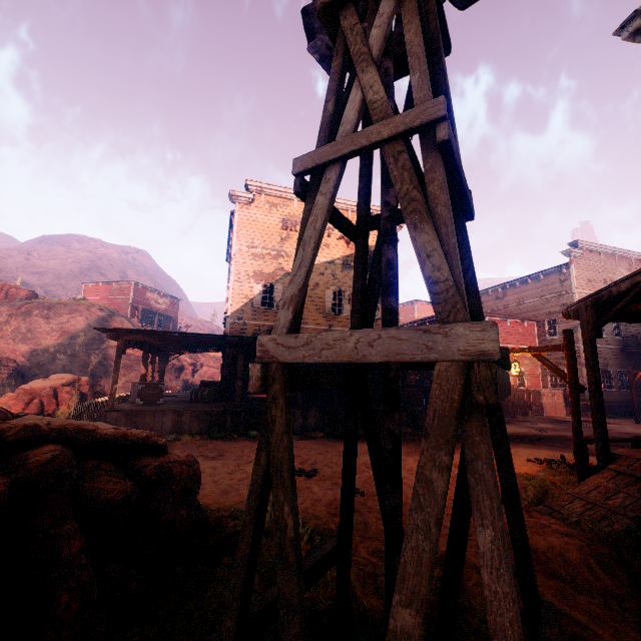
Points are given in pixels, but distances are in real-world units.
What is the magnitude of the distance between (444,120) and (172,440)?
1176 cm

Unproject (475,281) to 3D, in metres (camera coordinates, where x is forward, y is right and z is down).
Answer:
(2.57, 1.24, -0.31)

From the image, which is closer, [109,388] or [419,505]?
[419,505]

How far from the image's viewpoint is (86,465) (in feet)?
10.2

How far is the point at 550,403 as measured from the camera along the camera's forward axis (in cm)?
2203

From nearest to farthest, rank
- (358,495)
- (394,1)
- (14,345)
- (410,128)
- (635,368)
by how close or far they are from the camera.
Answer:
(410,128)
(394,1)
(358,495)
(14,345)
(635,368)

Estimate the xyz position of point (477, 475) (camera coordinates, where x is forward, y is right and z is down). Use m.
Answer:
(1.41, 0.69, 0.68)

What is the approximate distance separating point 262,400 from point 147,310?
35.7 metres

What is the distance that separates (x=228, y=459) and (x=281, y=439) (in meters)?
7.64

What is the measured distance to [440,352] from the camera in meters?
1.55

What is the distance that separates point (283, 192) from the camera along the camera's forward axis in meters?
18.4

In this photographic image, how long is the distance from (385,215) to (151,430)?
11803 millimetres

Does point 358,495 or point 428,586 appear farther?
point 358,495

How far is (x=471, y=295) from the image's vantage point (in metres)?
2.58

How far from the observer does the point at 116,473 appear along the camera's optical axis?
3.30 metres

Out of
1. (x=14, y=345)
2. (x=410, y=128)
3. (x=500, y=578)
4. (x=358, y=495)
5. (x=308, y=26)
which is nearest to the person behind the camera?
(x=500, y=578)

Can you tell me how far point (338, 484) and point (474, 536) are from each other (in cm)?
309

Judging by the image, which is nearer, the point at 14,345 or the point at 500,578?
the point at 500,578

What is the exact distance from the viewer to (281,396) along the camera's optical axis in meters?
2.00

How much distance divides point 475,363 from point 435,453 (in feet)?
1.48

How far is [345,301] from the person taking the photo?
18.6 metres

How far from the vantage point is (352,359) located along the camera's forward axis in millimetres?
1800

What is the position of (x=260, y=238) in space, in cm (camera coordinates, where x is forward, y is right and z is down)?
(1772, -329, -451)
